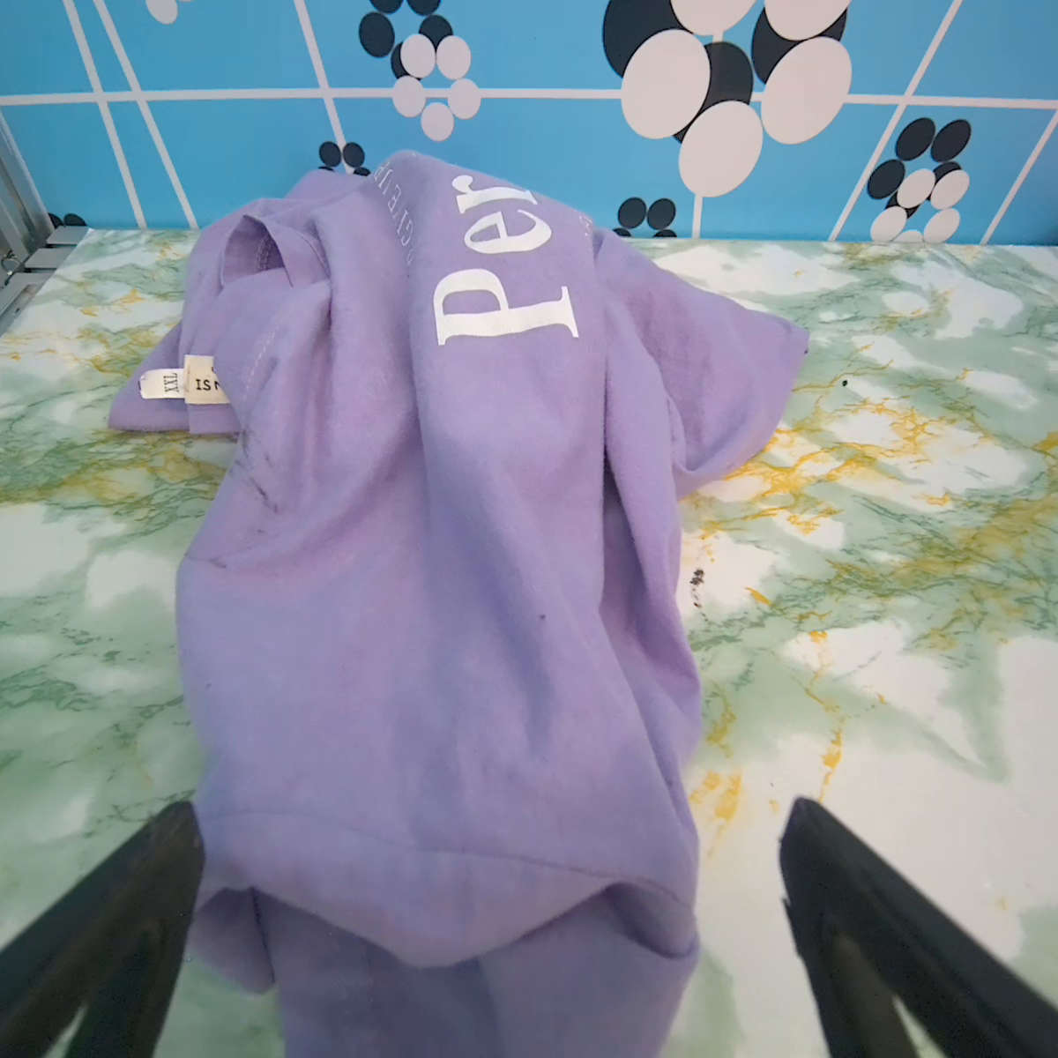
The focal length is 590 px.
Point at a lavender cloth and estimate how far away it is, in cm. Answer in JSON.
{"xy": [443, 677], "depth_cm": 13.5}
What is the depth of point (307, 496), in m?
0.178
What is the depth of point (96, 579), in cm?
21.3
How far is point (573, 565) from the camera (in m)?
0.154
